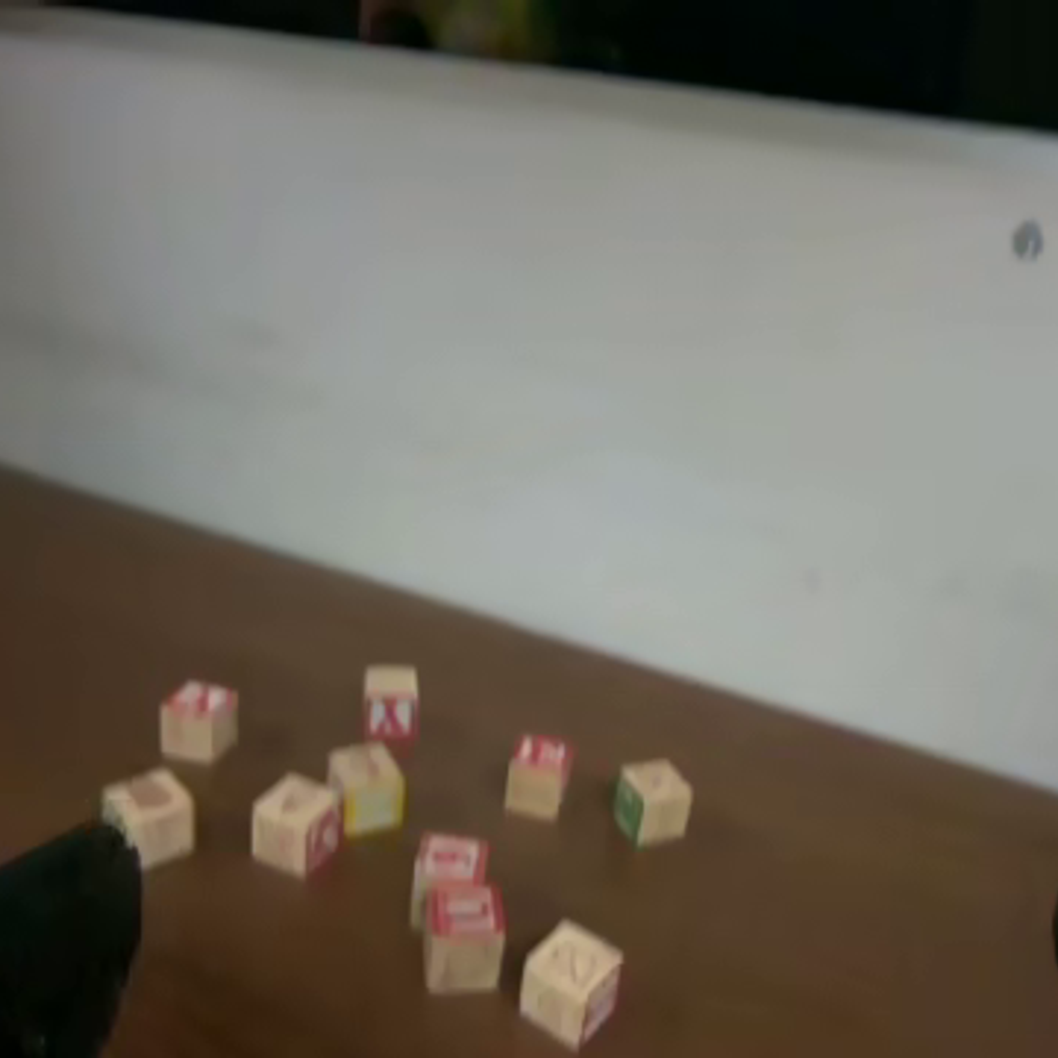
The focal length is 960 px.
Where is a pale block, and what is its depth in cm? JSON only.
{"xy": [142, 803], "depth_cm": 43.9}
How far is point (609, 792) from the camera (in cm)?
55.5
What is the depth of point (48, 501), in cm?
81.9
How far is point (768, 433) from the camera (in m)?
0.63
